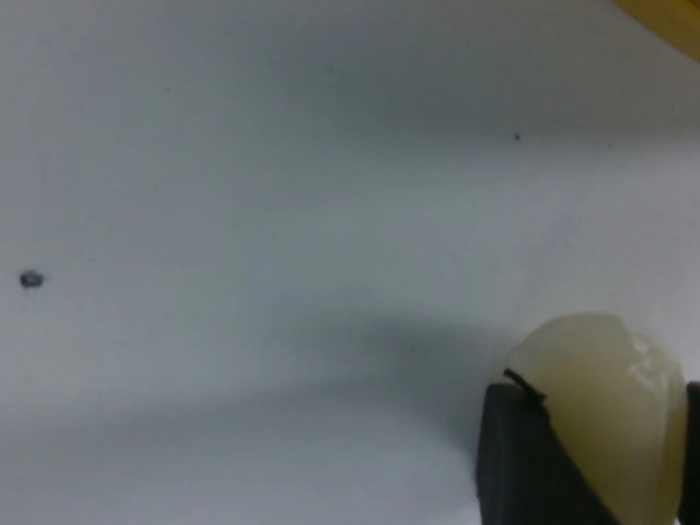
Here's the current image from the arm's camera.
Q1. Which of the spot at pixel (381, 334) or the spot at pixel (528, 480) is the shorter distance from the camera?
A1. the spot at pixel (528, 480)

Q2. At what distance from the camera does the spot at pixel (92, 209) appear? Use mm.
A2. 118 millimeters

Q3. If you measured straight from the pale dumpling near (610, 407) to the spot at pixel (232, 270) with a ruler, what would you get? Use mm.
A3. 69 millimeters

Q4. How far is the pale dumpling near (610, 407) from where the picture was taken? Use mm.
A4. 109 millimeters

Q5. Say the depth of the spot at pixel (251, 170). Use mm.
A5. 118 millimeters

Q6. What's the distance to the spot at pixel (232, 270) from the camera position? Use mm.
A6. 121 millimeters

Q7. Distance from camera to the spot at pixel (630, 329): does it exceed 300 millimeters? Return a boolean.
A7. false

